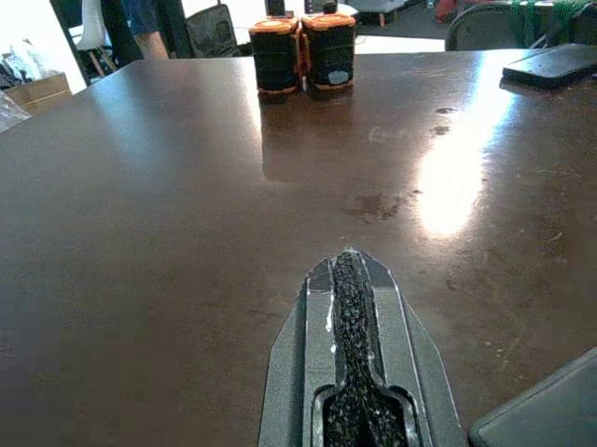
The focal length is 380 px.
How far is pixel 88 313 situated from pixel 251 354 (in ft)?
0.349

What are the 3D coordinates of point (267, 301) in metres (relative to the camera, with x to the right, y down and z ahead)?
(-0.019, 0.045, 0.224)

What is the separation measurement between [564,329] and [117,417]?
8.73 inches

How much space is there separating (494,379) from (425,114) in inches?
12.75

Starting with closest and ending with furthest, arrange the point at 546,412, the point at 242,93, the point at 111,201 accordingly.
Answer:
the point at 546,412 → the point at 111,201 → the point at 242,93

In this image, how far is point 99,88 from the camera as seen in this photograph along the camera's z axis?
0.595 m

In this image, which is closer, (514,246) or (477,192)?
(514,246)

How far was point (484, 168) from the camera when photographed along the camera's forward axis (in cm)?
32.4

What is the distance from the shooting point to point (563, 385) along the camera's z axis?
16.8 cm

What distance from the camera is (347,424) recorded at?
0.064 metres

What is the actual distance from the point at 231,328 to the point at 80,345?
83 mm

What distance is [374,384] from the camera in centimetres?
6.8

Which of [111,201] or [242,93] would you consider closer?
[111,201]

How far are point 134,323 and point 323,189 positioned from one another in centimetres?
17.4

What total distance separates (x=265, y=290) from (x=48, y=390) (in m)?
0.119

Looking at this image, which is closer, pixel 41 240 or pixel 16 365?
pixel 16 365

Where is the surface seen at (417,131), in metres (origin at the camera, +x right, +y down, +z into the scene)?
(0.122, -0.096, 0.391)

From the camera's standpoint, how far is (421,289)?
0.221m

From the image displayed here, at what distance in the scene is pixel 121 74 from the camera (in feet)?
2.134

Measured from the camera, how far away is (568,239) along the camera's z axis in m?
0.245

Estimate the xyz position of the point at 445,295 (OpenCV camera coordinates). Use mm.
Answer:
(83, 41, 216)

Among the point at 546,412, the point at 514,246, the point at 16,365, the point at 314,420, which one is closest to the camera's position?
the point at 314,420

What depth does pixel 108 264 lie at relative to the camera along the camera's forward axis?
0.855ft
